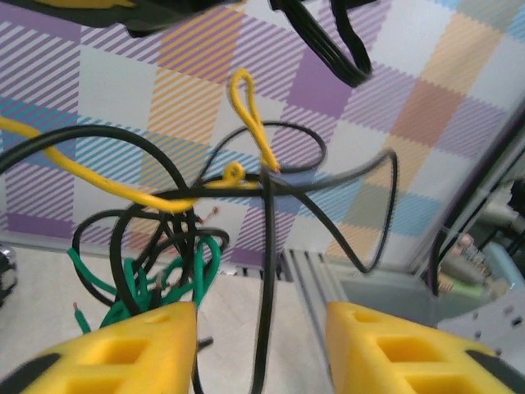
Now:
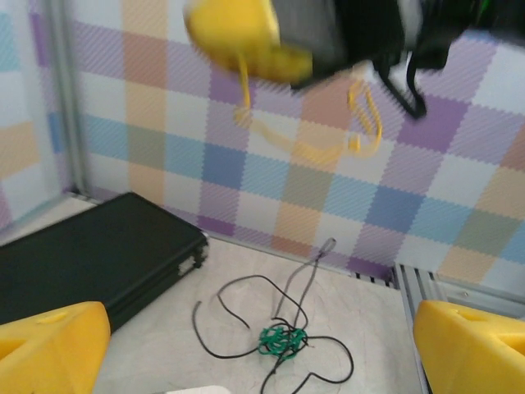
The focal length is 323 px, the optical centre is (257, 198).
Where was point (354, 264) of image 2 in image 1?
[238, 256]
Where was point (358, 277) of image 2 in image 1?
[246, 273]
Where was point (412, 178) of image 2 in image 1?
[302, 149]
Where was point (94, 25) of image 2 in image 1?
out of view
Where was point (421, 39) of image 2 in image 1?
moved
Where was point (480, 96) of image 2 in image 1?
[377, 50]
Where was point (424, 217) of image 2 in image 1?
[315, 195]
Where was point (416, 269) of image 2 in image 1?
[306, 253]
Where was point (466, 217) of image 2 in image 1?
[356, 191]
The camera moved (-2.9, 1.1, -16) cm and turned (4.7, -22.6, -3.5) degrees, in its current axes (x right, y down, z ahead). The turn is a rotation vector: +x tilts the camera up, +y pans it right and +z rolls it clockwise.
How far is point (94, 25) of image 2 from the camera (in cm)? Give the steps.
In image 1: out of view, so can't triangulate
Estimated depth ≈ 58.8 cm
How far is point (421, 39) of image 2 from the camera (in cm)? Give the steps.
In image 1: it moved, so can't triangulate
Estimated depth ≈ 20.3 cm
